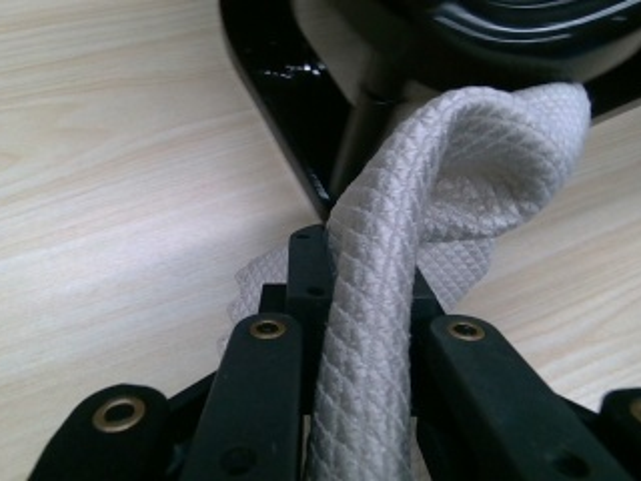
Q1. Which one is less deep in the scene, the point at (139, 271) or the point at (395, 443)?
A1. the point at (395, 443)

Q2. What distance separates the white cloth at (401, 291) from the camera?
A2. 7.8 cm

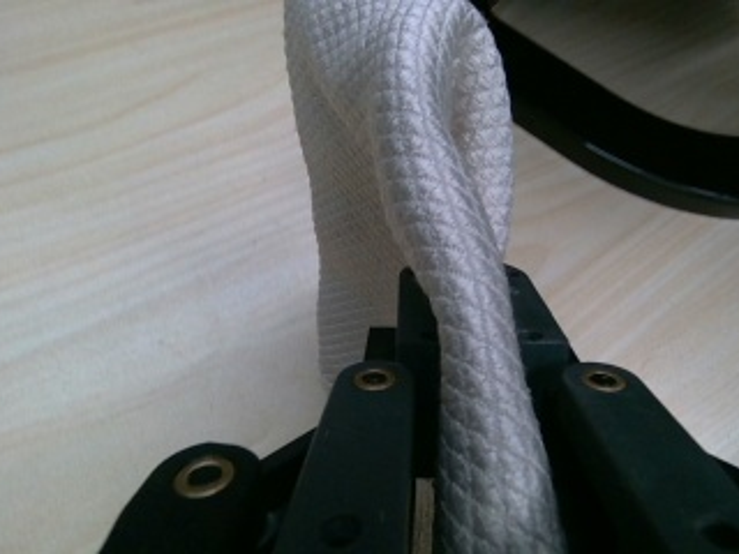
Q3. Which one is less deep in the scene, the point at (128, 65) or the white cloth at (400, 162)?
A3. the white cloth at (400, 162)

Q4. What distance separates the point at (509, 340) from the camera?
A4. 7.4 cm

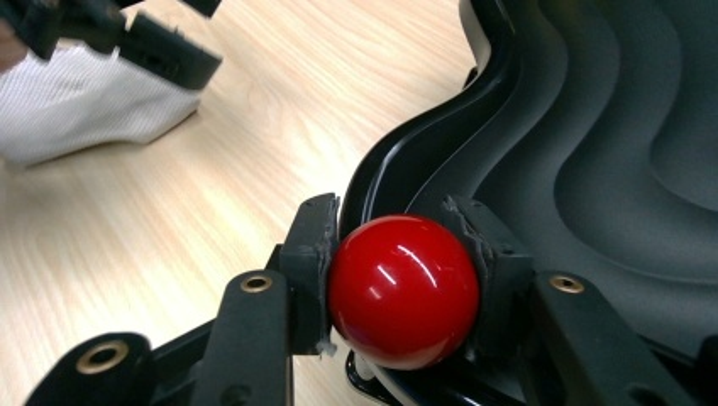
Q5. Which one is less deep in the scene, the point at (505, 178) or the glossy red ball at (403, 293)?
A5. the glossy red ball at (403, 293)

Q6. What distance separates the point at (510, 246) from the camera?
A6. 7.7 cm

